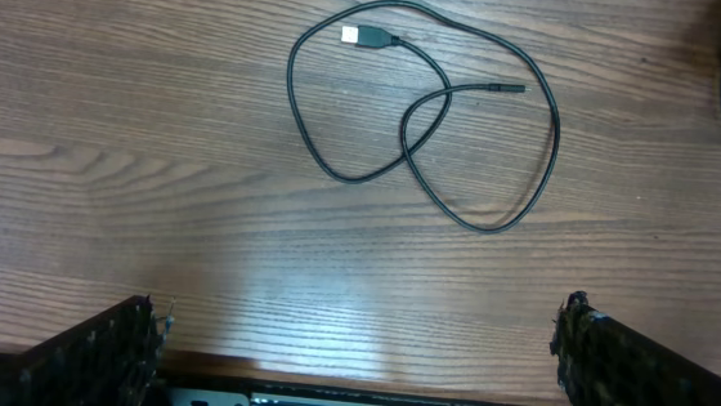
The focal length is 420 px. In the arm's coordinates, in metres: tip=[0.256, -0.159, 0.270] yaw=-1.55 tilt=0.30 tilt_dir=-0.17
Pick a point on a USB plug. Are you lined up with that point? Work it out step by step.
USB plug: at (366, 36)
Spot straight below the gripper: (344, 162)
Gap right in the picture ≈ 0.017 m
Gap up in the picture ≈ 0.106 m
Picture right, in the arm's axes = (cos(yaw), sin(yaw)) = (cos(-1.55), sin(-1.55)) = (0.021, -1.000)
Picture up, in the arm's axes = (-sin(yaw), cos(yaw)) = (1.000, 0.021)
Move = gap right × picture right + gap up × picture up = 0.017 × (0.021, -1.000) + 0.106 × (1.000, 0.021) = (0.106, -0.015) m
Target = tip + move = (0.256, -0.159) + (0.106, -0.015) = (0.362, -0.174) m
Distance to move = √(0.106² + (-0.015)²) = 0.107 m
Lined up (within 0.02 m)? 0.107 ≥ 0.02, so no
